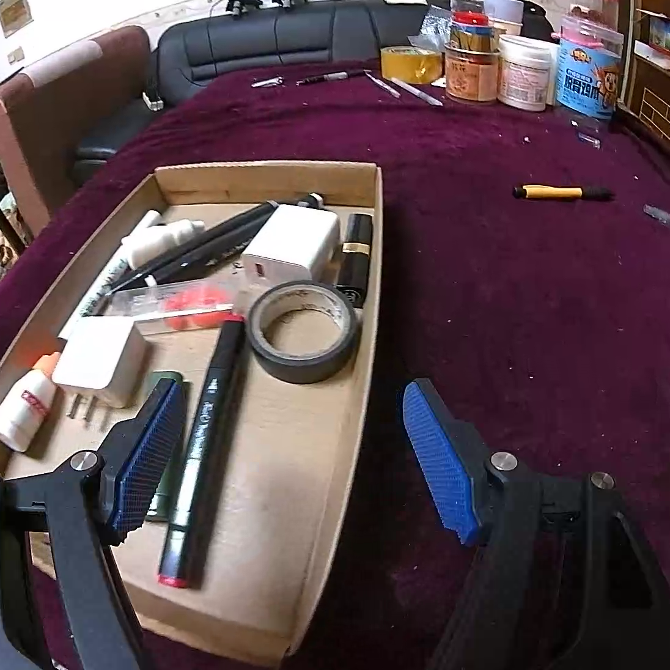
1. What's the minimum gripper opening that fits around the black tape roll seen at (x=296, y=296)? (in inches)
2.2
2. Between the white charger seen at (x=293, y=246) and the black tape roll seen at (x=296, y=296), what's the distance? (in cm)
3.0
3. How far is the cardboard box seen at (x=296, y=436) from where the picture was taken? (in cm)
16.6
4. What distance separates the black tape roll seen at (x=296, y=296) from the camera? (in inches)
8.3
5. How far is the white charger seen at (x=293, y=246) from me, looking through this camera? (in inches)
8.7
